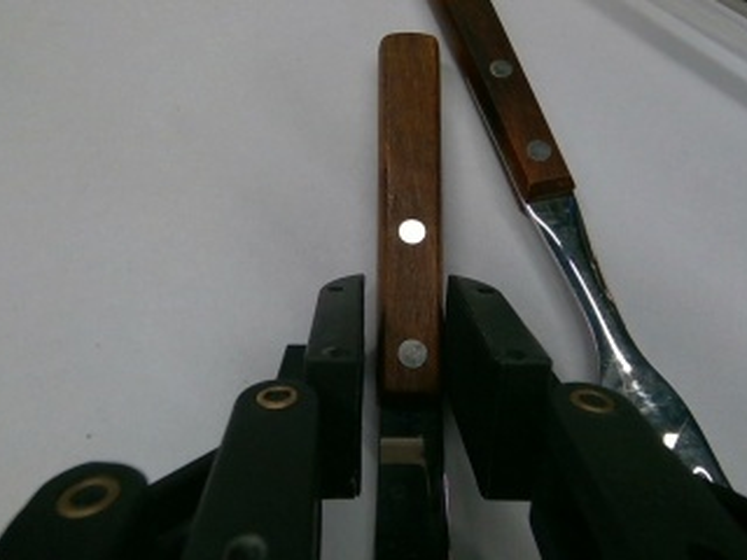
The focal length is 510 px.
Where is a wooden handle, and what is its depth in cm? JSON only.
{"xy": [531, 157], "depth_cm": 12.2}
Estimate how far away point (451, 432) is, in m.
0.089
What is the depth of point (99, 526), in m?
0.049
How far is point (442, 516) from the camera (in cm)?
8.0
